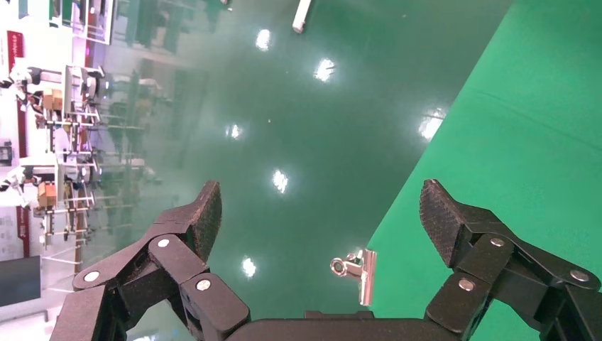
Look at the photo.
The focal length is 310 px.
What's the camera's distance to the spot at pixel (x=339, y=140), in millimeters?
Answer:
It's roughly 517 mm from the lens.
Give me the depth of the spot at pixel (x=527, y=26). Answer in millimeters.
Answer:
Depth: 301 mm.
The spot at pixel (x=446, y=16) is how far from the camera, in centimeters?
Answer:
Roughly 37.3 cm from the viewpoint.
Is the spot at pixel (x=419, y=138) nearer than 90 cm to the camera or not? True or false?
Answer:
true
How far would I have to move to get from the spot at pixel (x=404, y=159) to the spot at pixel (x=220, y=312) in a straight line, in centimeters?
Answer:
Roughly 38.4 cm in a straight line.
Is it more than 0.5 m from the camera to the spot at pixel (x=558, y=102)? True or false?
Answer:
false
